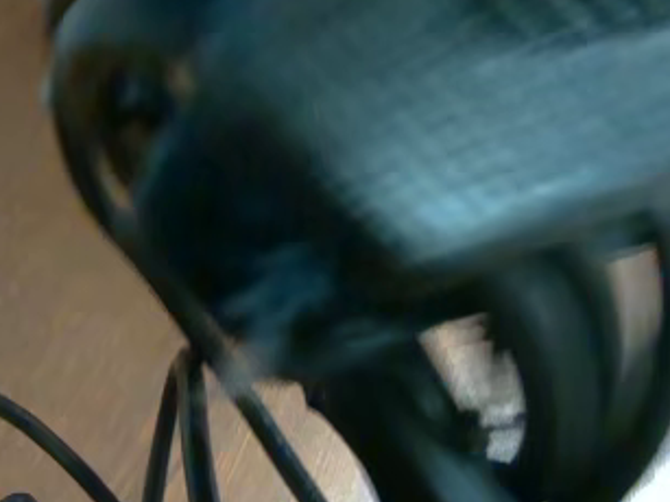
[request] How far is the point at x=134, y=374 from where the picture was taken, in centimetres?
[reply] around 40.4 cm
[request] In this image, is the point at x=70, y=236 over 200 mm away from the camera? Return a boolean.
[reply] true
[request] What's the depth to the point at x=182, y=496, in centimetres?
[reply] around 36.6 cm
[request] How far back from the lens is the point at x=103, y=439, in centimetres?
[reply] around 37.3 cm
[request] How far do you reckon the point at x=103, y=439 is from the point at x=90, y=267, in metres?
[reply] around 0.119 m
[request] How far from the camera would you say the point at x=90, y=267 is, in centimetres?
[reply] around 44.3 cm
